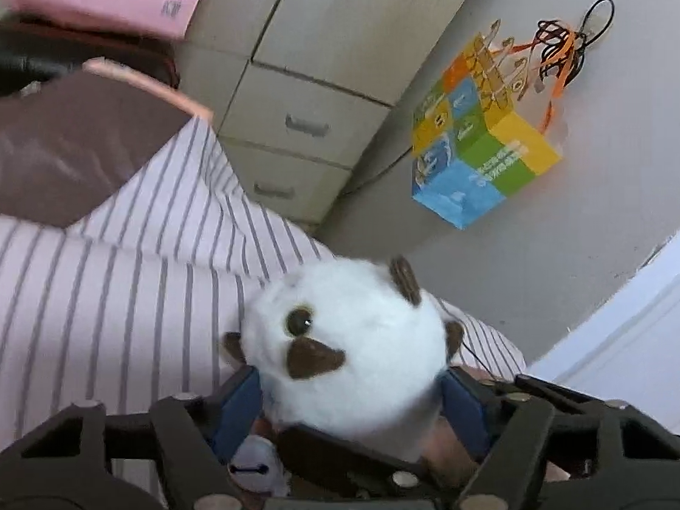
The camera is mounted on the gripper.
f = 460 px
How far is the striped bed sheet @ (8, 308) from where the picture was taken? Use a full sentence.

The striped bed sheet sits 13.9 cm from the camera.

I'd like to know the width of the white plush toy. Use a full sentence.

A gripper closing on the white plush toy needs an opening of about 6.8 cm.

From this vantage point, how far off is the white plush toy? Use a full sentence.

The white plush toy has a depth from the camera of 13.1 cm.

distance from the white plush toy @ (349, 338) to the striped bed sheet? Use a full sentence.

As the crow flies, the white plush toy to the striped bed sheet is 13.1 cm.

